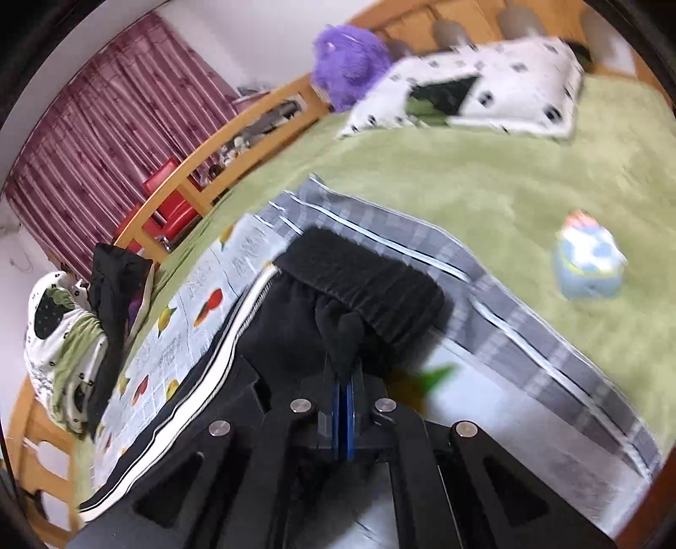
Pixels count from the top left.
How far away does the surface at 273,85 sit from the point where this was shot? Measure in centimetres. Approximately 153.4 cm.
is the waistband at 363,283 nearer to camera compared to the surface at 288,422 no
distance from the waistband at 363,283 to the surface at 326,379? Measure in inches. That's roughly 2.8 in.
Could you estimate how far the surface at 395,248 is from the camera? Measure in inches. Close to 8.8 in.
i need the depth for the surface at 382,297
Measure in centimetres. Somewhere near 14.4 cm.
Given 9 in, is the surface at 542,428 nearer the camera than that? yes
